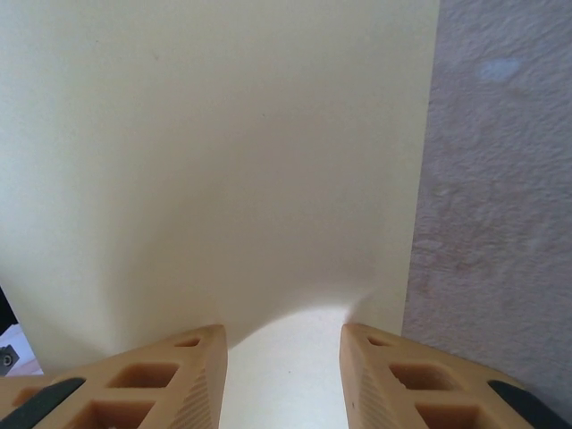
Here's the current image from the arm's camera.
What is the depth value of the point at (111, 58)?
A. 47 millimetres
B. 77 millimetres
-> B.
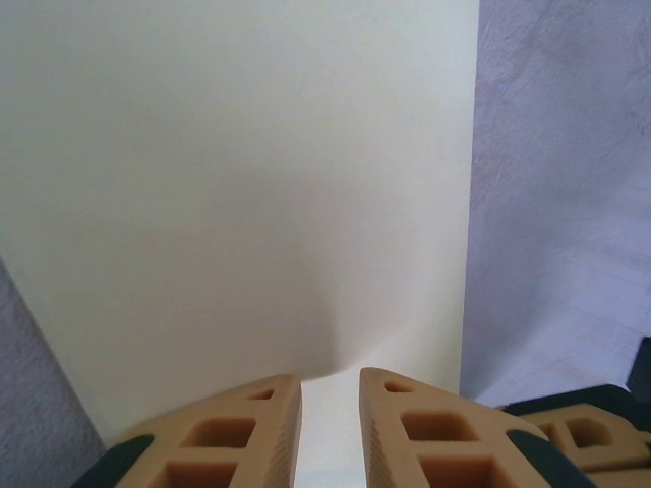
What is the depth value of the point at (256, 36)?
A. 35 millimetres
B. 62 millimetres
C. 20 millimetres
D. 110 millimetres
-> B.
